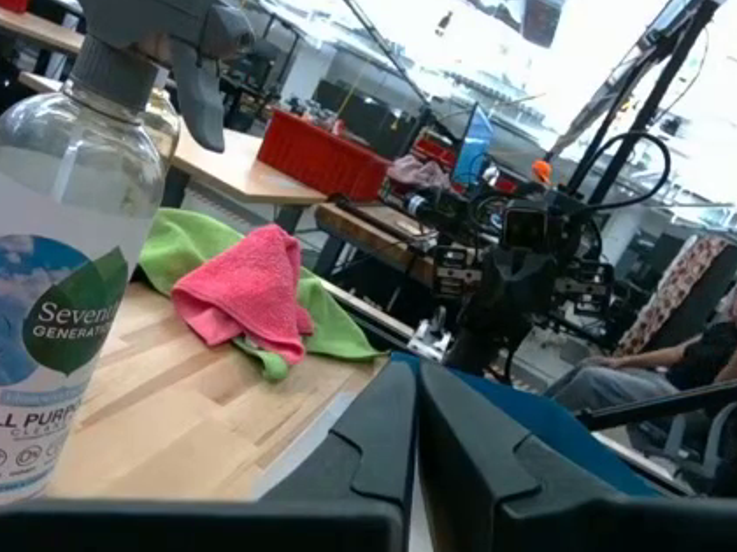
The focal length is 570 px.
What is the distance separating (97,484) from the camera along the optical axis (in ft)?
1.10

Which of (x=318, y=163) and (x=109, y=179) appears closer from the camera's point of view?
(x=109, y=179)

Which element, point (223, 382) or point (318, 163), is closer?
point (223, 382)

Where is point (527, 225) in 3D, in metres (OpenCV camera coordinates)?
(0.170, -0.054, 0.609)

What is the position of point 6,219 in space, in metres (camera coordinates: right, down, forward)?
(-0.143, -0.022, 0.223)

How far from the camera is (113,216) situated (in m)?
0.24

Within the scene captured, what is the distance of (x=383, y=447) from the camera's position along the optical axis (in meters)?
0.07

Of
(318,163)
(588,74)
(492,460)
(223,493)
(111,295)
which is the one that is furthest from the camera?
(588,74)

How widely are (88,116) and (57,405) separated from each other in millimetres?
133

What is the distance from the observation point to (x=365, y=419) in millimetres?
78

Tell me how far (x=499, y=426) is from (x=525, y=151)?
5.19 meters

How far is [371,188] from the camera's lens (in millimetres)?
2427

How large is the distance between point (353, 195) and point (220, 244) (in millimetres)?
1607

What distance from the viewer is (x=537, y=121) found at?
4.88 m

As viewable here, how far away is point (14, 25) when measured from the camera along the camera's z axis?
100.37 inches

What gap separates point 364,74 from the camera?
515.3 centimetres

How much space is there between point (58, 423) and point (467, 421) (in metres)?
0.26

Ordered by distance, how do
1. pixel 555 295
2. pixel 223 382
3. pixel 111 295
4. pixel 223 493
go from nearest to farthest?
1. pixel 111 295
2. pixel 223 493
3. pixel 223 382
4. pixel 555 295

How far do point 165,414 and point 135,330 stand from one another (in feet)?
0.42

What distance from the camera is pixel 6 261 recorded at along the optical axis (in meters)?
0.23

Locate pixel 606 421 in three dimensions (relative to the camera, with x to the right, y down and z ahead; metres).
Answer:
(0.308, 0.189, 0.729)

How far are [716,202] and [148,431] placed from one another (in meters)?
5.35

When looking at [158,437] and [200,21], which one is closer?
[200,21]
